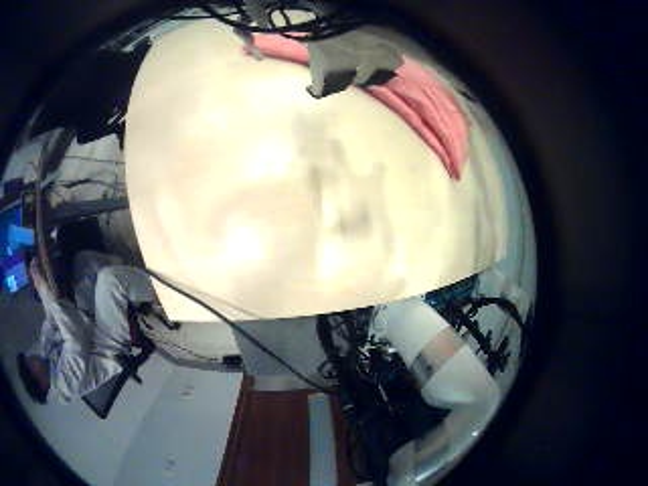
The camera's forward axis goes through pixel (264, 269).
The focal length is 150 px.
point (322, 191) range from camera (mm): 148
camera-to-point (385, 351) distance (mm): 255
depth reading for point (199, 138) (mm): 135
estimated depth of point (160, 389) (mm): 1109
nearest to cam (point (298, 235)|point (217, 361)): point (298, 235)
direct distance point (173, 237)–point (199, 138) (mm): 132
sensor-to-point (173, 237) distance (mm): 184
